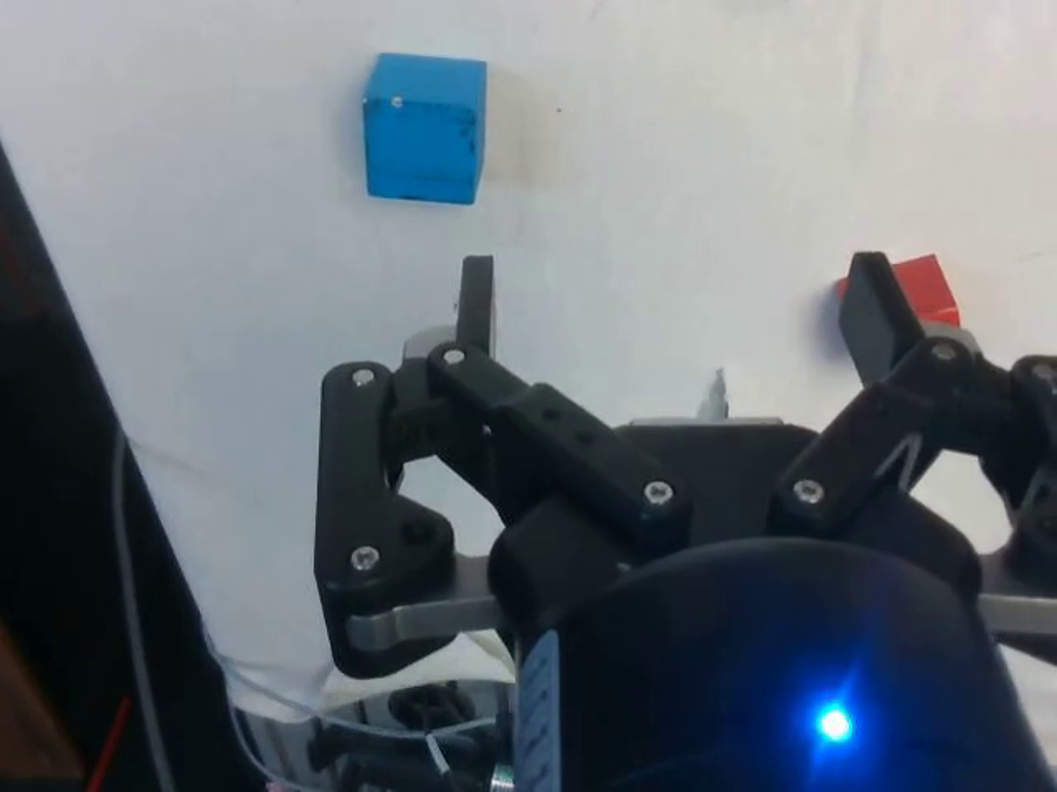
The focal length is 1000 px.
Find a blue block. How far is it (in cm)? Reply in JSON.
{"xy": [423, 103], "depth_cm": 43.7}
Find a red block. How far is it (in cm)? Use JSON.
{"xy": [922, 281], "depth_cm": 51.9}
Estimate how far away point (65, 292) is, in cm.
57.3
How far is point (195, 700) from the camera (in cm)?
104.0
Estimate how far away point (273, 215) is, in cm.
53.2
